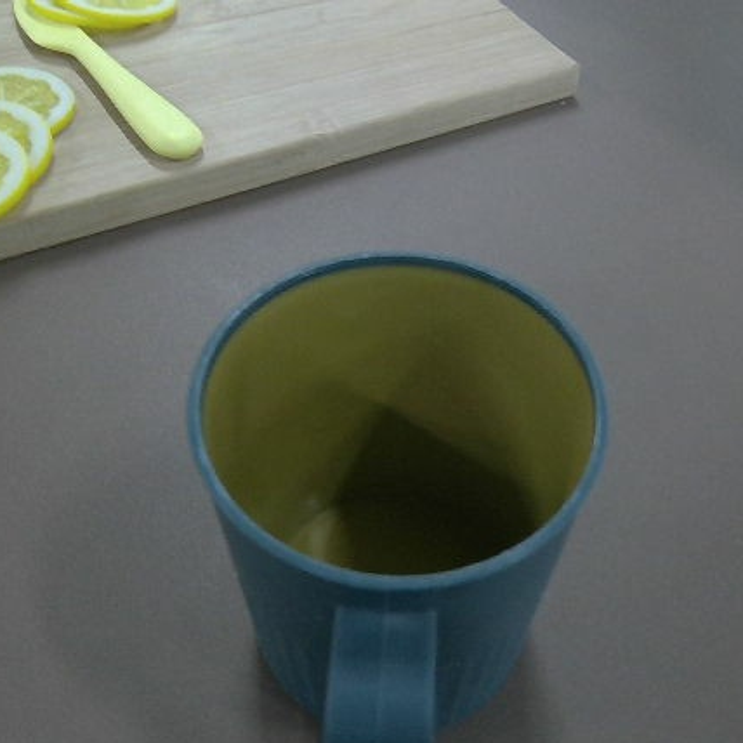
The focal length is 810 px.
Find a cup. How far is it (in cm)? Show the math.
Location: (400, 408)
Endpoints: (344, 260), (491, 697)
Size in the image = √((491 - 344)² + (697 - 260)²) = 461 px
Real size ≈ 11.6 cm
Depth = focal length · real size / size in the image = 810 · 11.6 / 461 = 20.4 cm
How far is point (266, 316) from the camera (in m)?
0.173
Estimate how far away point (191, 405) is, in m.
0.151
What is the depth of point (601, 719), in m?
0.220
